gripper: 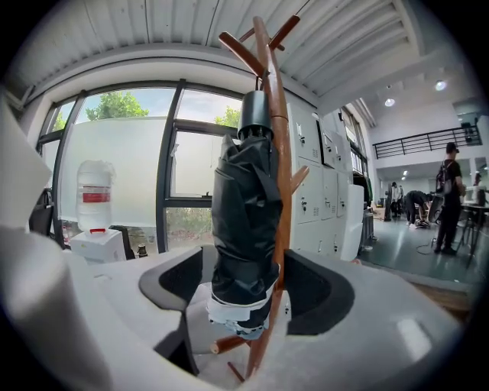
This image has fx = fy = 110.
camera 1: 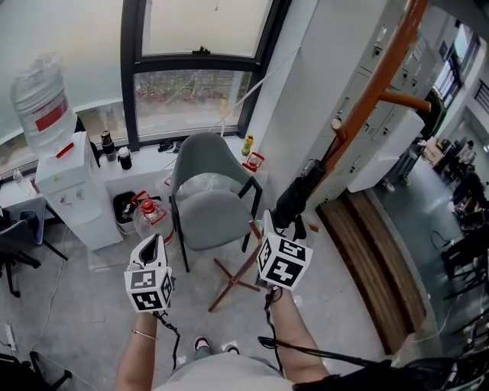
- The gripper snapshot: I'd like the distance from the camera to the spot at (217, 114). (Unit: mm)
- 1259 mm, roughly.
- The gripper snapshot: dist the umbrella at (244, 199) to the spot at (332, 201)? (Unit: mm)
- About 1120 mm apart.
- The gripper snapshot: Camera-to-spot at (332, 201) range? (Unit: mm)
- Maybe 868 mm.
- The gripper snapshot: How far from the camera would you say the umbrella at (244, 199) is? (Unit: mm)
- It's 86 mm away.
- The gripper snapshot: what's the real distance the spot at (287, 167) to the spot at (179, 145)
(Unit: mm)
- About 1301 mm.
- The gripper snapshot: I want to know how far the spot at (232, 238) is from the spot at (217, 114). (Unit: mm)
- Straight line: 1576 mm.
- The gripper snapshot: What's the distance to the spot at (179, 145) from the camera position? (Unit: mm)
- Around 1092 mm.
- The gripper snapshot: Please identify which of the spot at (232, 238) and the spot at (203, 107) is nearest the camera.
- That's the spot at (232, 238).
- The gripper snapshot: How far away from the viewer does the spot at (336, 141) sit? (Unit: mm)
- Close to 946 mm.
